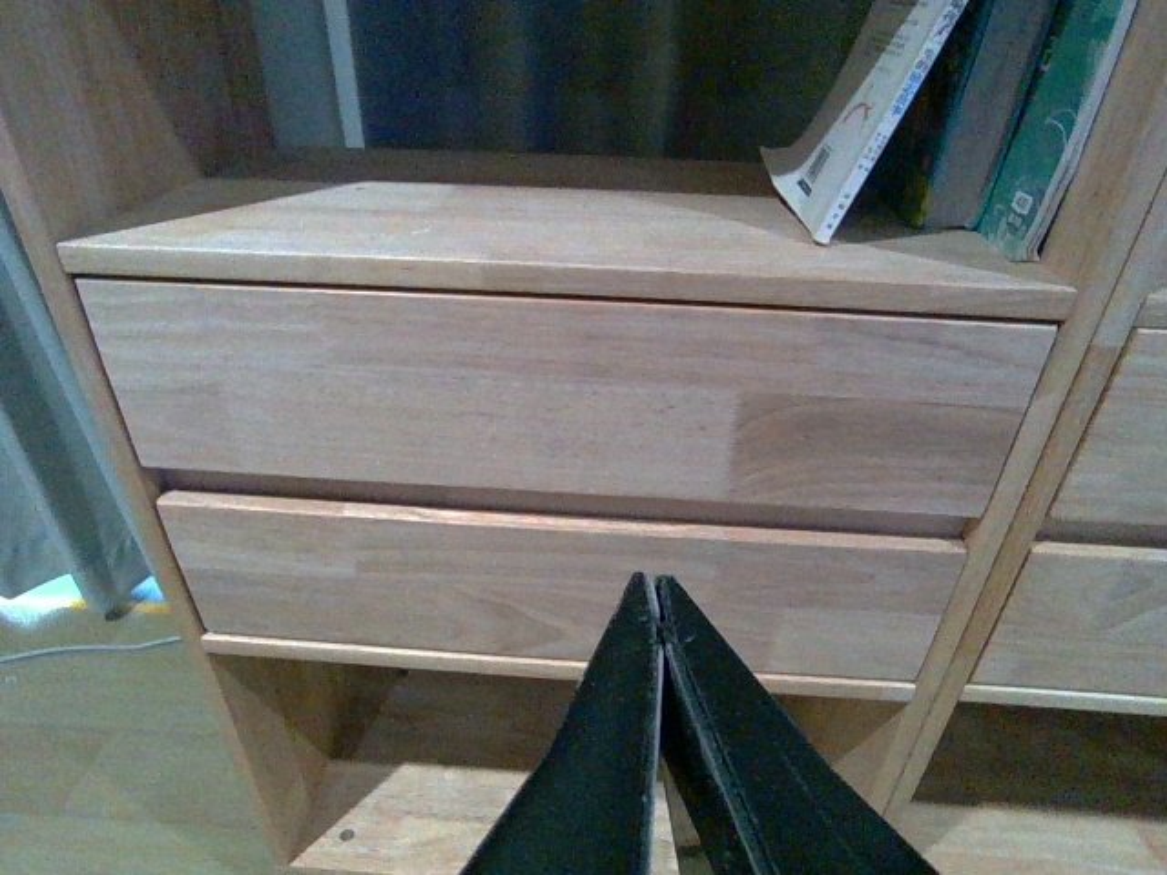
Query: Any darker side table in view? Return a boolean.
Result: false
